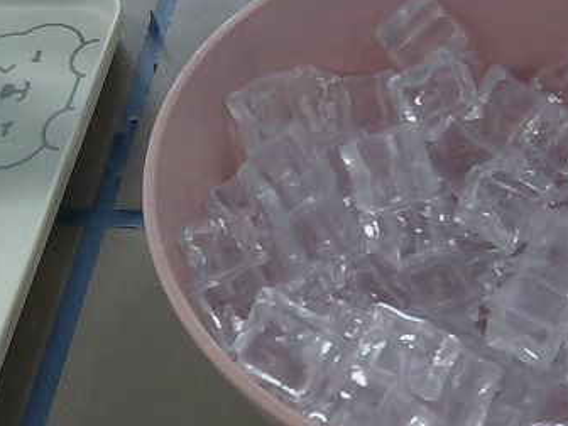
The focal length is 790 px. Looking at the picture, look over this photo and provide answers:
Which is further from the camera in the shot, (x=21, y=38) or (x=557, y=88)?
(x=21, y=38)

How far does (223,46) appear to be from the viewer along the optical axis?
26.0cm

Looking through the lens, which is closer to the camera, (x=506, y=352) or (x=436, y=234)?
(x=506, y=352)

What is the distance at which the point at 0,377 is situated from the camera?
297mm

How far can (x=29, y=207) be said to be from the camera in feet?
1.142

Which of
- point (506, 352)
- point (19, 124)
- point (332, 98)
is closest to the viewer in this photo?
point (506, 352)

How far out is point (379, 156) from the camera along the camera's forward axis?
0.862 feet

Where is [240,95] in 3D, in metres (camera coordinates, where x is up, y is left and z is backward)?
(0.039, 0.014, -0.266)

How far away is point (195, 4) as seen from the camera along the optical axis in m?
0.429

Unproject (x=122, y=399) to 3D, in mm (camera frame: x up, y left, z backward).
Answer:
(-69, 59, -286)

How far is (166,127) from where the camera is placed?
23.5cm

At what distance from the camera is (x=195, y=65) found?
25.1 cm

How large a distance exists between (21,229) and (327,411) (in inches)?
7.75

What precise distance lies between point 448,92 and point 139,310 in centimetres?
14.4

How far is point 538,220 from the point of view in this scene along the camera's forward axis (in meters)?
0.246

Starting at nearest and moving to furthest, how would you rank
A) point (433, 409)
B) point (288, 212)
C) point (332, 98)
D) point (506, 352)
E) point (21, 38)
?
point (433, 409) → point (506, 352) → point (288, 212) → point (332, 98) → point (21, 38)

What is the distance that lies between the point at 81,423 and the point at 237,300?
9.7 centimetres

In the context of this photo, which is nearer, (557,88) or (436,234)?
(436,234)

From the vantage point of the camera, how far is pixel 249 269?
0.761ft

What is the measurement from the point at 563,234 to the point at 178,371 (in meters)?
0.145

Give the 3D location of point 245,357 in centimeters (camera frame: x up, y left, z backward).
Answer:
(-3.7, 1.0, -20.1)

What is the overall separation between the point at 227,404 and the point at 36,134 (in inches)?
6.78

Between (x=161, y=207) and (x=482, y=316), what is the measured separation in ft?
0.330
